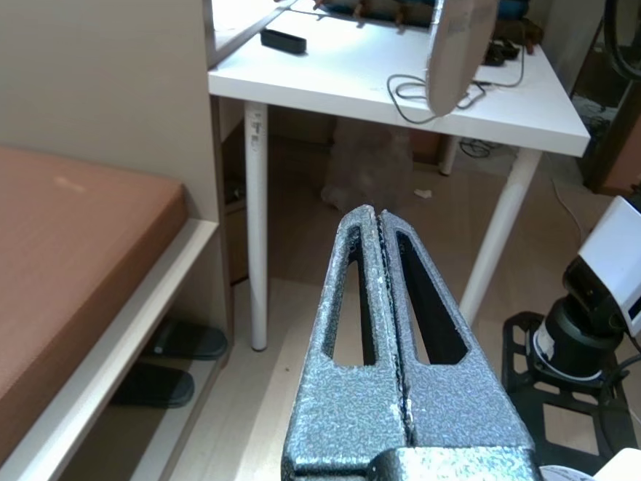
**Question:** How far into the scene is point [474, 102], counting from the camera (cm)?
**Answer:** Point [474, 102] sits about 72.8 cm away.

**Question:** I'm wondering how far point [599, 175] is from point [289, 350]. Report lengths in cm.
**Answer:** Around 152.9 cm.

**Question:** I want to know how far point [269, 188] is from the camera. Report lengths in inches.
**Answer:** That's 69.8 in.

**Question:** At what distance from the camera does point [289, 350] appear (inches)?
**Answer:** 48.8 in from the camera.

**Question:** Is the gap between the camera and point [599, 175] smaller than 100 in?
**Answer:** Yes

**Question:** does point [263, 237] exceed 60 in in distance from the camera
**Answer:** No

